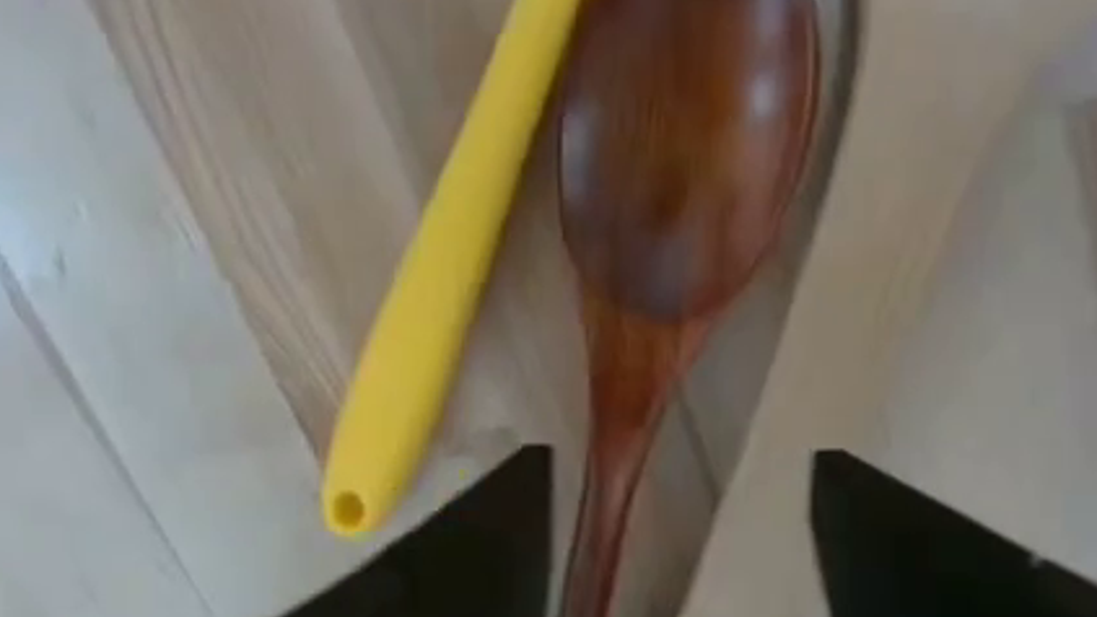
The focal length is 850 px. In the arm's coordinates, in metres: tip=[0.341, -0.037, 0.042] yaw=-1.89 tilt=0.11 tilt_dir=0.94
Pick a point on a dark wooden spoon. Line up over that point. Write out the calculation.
Dark wooden spoon: at (688, 89)
Going straight down, the gripper lands at: (692, 370)
Error right in the picture ≈ -0.002 m
Error up in the picture ≈ 0.048 m
Picture right, in the arm's axes = (cos(yaw), sin(yaw)) = (cos(-1.89), sin(-1.89)) = (-0.314, -0.949)
Picture up, in the arm's axes = (-sin(yaw), cos(yaw)) = (0.949, -0.314)
Move = error right * picture right + error up * picture up = -0.002 * (-0.314, -0.949) + 0.048 * (0.949, -0.314) = (0.046, -0.013) m
Goal = tip + move = (0.341, -0.037) + (0.046, -0.013) = (0.387, -0.050) m
Distance to move = sqrt(0.046^2 + (-0.013)^2) = 0.048 m
Lined up already (within 0.02 m)? 0.048 >= 0.02, so no
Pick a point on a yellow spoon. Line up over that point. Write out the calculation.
Yellow spoon: at (411, 351)
Going straight down, the gripper lands at: (692, 370)
Error right in the picture ≈ -0.052 m
Error up in the picture ≈ 0.000 m
Picture right, in the arm's axes = (cos(yaw), sin(yaw)) = (cos(-1.89), sin(-1.89)) = (-0.314, -0.949)
Picture up, in the arm's axes = (-sin(yaw), cos(yaw)) = (0.949, -0.314)
Move = error right * picture right + error up * picture up = -0.052 * (-0.314, -0.949) + 0.000 * (0.949, -0.314) = (0.016, 0.049) m
Goal = tip + move = (0.341, -0.037) + (0.016, 0.049) = (0.357, 0.012) m
Distance to move = sqrt(0.016^2 + 0.049^2) = 0.052 m
Lined up already (within 0.02 m)? 0.052 >= 0.02, so no
